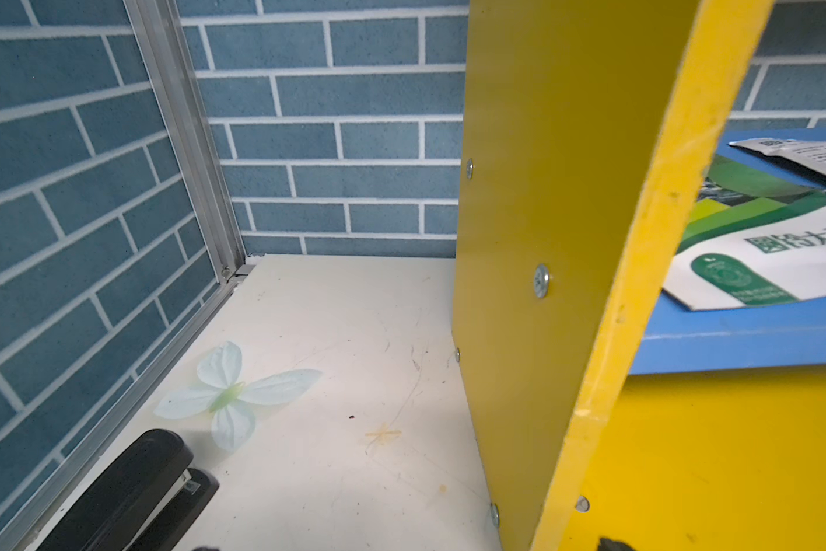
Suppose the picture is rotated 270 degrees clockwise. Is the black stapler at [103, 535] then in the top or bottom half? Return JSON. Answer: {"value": "bottom"}
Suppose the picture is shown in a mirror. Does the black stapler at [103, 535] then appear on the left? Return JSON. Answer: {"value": "no"}
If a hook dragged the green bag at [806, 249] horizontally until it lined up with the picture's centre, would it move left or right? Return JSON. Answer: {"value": "left"}
